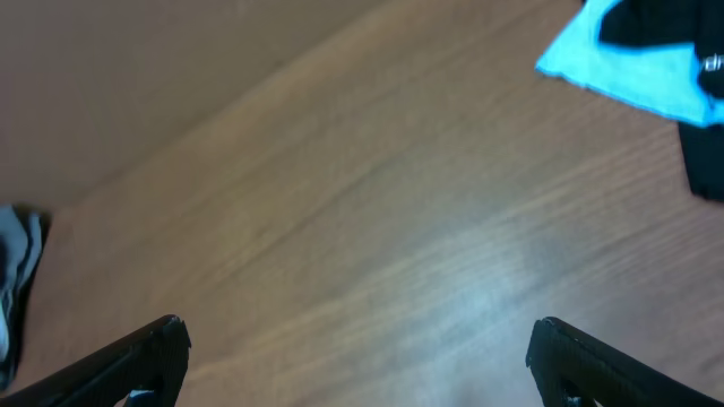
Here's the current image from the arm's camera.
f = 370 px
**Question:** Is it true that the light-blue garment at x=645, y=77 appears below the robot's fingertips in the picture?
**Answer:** No.

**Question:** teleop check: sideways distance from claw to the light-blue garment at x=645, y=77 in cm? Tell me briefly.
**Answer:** Roughly 26.8 cm right.

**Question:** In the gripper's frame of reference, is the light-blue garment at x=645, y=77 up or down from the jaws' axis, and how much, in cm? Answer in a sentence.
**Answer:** It's 3.6 cm up in the gripper's frame.

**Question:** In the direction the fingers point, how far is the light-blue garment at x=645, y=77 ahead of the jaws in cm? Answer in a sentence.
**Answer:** It's 29.0 cm.

